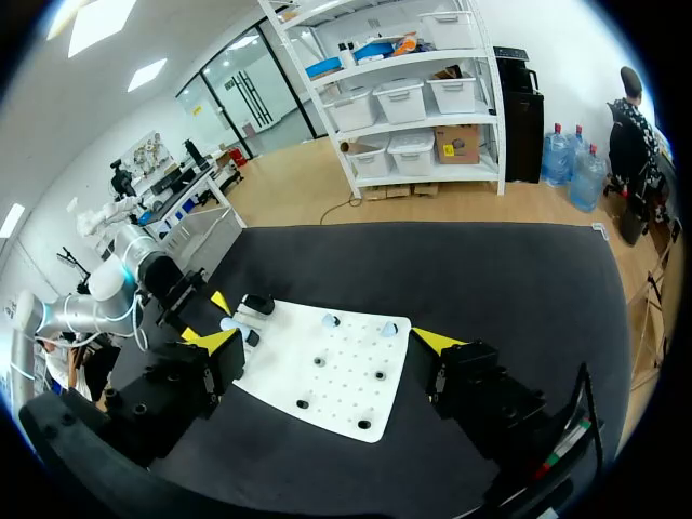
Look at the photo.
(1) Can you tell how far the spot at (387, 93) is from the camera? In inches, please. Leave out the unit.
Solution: 40.7
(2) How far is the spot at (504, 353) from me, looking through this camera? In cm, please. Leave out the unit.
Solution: 18.8
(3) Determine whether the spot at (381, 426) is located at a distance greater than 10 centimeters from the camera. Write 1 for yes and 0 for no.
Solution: 1
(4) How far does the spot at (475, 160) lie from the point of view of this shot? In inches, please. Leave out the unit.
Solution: 51.6
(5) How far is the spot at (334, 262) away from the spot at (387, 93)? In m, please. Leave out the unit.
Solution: 1.156
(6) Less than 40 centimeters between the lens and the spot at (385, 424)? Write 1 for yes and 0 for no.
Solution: 1
